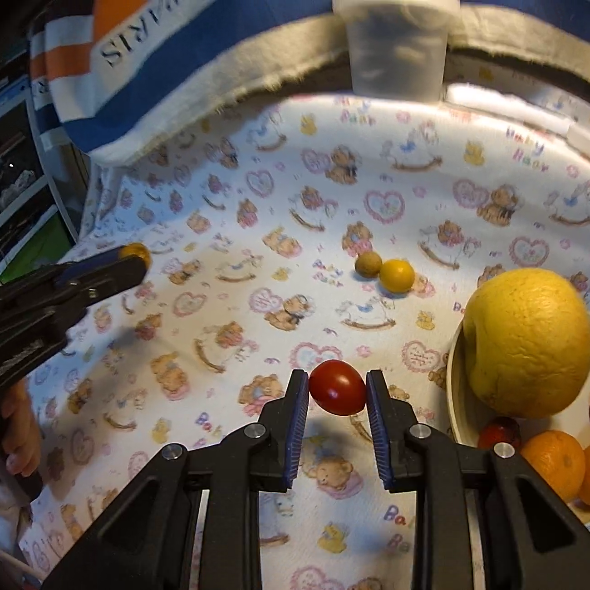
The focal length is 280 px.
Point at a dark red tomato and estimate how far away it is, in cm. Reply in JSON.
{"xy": [337, 390], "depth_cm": 11.7}
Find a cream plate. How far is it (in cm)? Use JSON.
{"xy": [471, 410], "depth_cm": 15.1}
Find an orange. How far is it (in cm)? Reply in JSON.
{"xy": [554, 453], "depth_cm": 9.6}
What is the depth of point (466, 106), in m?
0.16
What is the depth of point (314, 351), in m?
0.20
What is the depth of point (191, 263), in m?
0.27
